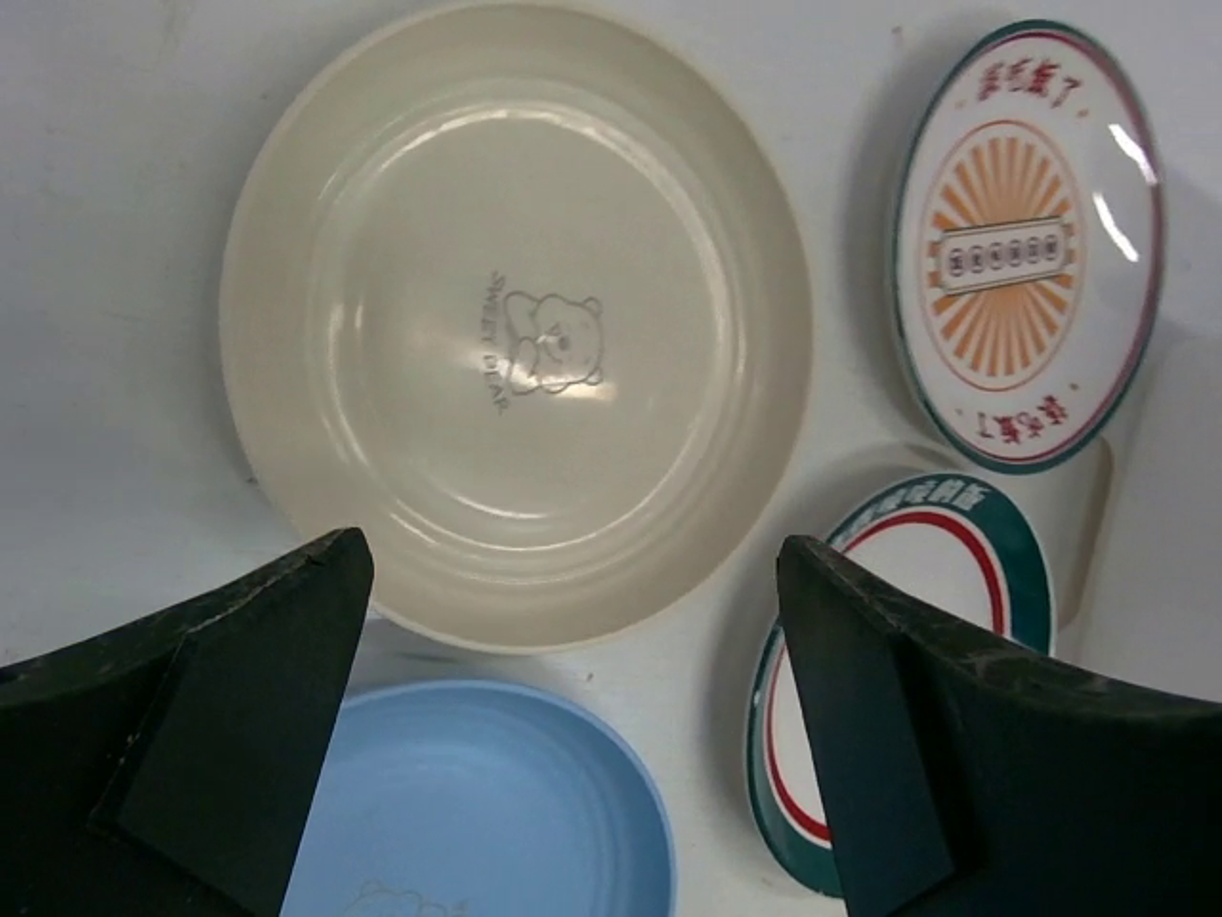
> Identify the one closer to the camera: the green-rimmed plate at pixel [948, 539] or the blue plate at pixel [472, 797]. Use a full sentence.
Of the green-rimmed plate at pixel [948, 539] and the blue plate at pixel [472, 797], the one in front from the camera's view is the blue plate.
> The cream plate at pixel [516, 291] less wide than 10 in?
yes
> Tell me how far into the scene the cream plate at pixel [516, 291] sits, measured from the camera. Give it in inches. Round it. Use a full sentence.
The distance between the lens and the cream plate at pixel [516, 291] is 10 in.
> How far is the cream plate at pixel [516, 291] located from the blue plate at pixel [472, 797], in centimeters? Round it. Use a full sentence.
A straight line from the cream plate at pixel [516, 291] to the blue plate at pixel [472, 797] would be 17 cm long.
